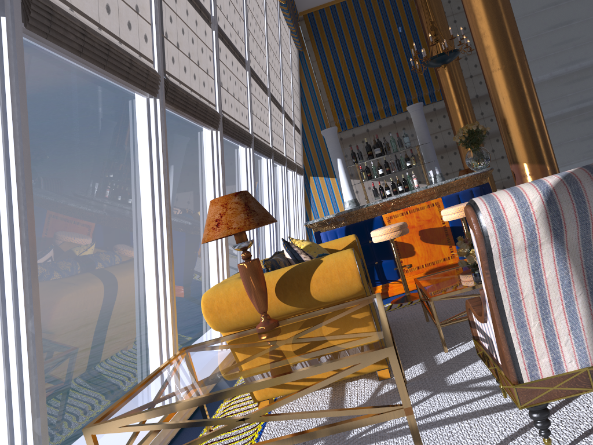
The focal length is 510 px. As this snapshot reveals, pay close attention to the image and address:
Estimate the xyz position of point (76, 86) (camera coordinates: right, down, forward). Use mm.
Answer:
(-9917, -6077, 22007)

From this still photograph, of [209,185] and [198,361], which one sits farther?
[209,185]

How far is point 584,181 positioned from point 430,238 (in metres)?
4.13

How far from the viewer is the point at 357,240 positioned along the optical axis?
179 inches

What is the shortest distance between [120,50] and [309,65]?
996 centimetres

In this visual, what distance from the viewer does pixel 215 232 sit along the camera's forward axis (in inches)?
107

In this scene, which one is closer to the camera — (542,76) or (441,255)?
(441,255)

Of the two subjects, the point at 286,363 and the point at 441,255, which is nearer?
the point at 286,363

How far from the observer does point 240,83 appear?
19.8ft

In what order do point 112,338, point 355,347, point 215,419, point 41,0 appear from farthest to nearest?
point 112,338 → point 355,347 → point 41,0 → point 215,419

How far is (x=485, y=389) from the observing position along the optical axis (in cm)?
259

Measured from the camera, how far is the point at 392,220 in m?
5.71

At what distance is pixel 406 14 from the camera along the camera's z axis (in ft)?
39.0

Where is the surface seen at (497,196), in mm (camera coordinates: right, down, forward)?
(627, -105, 1700)

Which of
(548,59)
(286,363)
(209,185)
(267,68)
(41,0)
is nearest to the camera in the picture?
(41,0)

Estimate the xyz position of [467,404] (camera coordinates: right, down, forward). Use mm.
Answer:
(772, 851, 2475)

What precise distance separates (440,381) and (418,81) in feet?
33.5

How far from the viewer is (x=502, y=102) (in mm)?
5924

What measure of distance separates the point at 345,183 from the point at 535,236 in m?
5.35

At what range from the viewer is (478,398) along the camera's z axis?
8.21 feet

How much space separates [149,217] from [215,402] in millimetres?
1436

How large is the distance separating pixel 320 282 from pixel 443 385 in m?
0.88

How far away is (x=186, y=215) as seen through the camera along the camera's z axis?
2257 centimetres
